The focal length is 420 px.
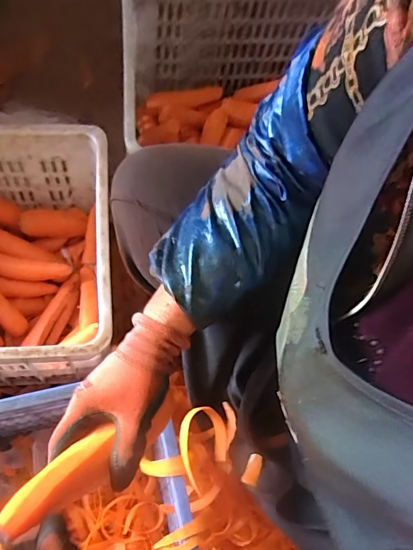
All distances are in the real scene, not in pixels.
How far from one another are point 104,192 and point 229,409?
0.36 metres

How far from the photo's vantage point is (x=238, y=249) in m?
0.37

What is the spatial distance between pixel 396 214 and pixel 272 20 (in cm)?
83.5

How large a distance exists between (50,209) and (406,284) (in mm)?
752

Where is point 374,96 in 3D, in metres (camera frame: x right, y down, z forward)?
(0.074, -0.075, 0.252)

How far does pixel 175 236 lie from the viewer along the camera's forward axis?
0.39 metres

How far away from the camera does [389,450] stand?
0.730ft

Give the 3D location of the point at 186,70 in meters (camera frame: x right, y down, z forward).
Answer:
(-0.067, -0.393, 1.052)

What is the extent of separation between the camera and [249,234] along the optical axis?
14.90 inches

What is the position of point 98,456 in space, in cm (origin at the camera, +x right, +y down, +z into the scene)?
(-8.6, 14.5, 29.7)

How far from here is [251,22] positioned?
0.98 meters

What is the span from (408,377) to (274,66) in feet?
3.10

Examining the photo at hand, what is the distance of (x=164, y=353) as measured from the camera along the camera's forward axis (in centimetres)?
34.2

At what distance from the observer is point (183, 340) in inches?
14.24

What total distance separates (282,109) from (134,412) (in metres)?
0.24

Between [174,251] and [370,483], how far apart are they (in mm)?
233

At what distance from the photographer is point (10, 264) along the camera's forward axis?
29.50 inches

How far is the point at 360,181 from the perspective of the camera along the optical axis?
262 mm
